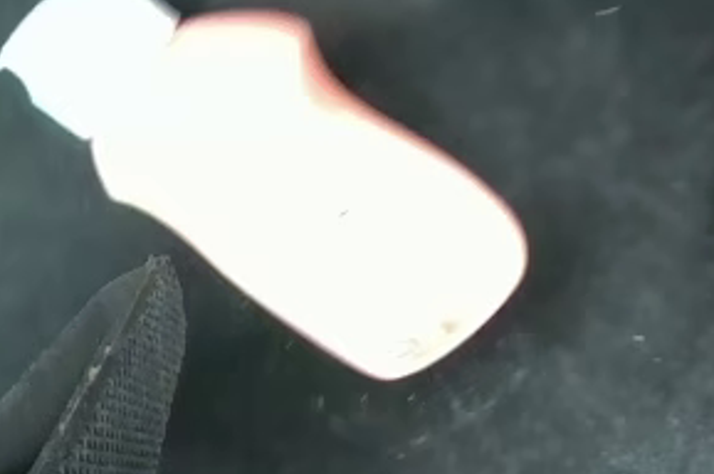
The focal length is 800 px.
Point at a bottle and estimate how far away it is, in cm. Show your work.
Pixel: (347, 225)
Edges: (188, 244), (334, 82)
Apparent size = √((334 − 188)² + (244 − 82)²) = 218 px
Physical size ≈ 4.6 cm
Depth = focal length × physical size ÷ apparent size = 800 × 4.6 ÷ 218 = 16.9 cm
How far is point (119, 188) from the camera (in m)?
0.163
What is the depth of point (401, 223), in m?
0.172
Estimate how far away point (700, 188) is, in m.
0.214
